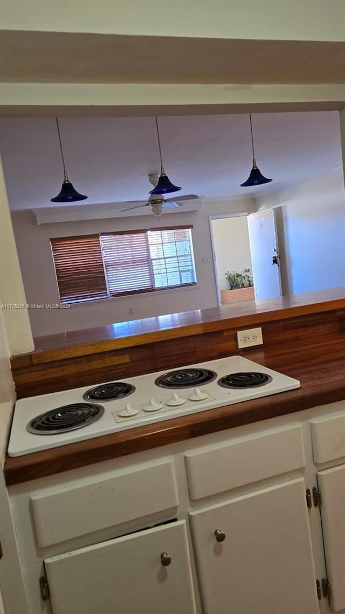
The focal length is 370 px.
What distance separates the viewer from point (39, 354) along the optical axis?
1.36 metres

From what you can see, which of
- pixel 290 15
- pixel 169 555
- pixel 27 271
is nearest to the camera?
pixel 169 555

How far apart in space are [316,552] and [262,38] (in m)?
1.58

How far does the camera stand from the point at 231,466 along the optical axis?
1016 mm

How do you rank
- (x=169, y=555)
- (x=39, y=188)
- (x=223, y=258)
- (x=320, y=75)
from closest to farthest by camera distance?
1. (x=169, y=555)
2. (x=320, y=75)
3. (x=39, y=188)
4. (x=223, y=258)

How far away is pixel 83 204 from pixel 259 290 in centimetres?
366

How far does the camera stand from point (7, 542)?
841 mm

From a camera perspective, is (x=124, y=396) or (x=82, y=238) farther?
(x=82, y=238)

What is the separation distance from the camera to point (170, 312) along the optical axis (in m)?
6.96

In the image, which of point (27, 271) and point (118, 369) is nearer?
point (118, 369)

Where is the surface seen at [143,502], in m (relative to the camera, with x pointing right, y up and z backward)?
(-0.08, -0.50, -0.95)

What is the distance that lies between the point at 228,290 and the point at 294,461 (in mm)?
8663

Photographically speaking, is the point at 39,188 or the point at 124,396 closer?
the point at 124,396

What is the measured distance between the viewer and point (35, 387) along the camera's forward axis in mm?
1376

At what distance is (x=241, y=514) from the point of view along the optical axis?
3.35 ft

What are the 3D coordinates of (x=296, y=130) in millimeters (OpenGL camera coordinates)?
(1148, 1634, -3412)

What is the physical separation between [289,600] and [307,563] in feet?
0.39

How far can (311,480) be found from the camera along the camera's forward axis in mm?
1111

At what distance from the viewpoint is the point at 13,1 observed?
3.11 feet

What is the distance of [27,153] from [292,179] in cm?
428

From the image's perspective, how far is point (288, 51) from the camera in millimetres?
1220

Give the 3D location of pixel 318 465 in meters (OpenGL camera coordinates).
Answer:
(0.44, -0.48, -1.11)

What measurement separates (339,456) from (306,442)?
0.39ft
